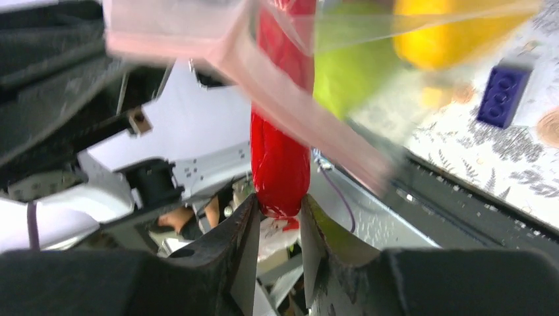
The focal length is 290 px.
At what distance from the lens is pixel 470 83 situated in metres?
0.341

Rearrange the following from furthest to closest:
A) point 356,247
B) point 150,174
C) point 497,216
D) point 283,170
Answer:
1. point 150,174
2. point 497,216
3. point 283,170
4. point 356,247

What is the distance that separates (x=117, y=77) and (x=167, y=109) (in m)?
0.706

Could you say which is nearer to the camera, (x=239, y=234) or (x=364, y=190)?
(x=239, y=234)

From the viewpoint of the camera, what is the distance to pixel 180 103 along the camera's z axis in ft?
2.573

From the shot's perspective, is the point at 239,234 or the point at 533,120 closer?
the point at 239,234

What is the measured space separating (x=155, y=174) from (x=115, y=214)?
3.48 inches

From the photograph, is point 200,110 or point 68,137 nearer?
point 68,137

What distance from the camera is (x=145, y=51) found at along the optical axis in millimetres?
106

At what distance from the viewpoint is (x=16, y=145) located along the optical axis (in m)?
0.119

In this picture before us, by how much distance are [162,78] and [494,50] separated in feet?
1.121

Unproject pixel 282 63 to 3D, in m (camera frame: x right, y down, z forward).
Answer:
(0.000, -0.044, 0.128)

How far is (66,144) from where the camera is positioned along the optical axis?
0.483 feet

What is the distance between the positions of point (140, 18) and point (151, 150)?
2.529 ft

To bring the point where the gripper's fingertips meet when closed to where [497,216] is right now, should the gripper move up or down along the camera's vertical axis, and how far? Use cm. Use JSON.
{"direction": "down", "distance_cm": 5.3}

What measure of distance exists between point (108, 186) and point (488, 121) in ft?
1.554

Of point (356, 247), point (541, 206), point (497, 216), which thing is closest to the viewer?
point (356, 247)

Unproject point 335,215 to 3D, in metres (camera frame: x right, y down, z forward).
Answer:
(0.140, 0.142, 0.747)

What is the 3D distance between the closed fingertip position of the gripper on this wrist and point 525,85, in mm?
305

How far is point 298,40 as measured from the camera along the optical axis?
0.429ft

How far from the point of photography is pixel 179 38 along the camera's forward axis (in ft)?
0.345

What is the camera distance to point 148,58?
110mm

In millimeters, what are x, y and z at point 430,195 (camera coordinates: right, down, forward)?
(234, 54, 448)

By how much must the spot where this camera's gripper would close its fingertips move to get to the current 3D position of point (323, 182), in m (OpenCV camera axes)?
(0.108, 0.036, 0.594)

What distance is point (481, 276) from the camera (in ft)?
0.102

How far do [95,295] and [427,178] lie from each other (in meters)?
0.481

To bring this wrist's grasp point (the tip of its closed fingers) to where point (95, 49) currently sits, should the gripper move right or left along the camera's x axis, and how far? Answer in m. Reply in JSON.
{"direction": "left", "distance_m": 0.071}
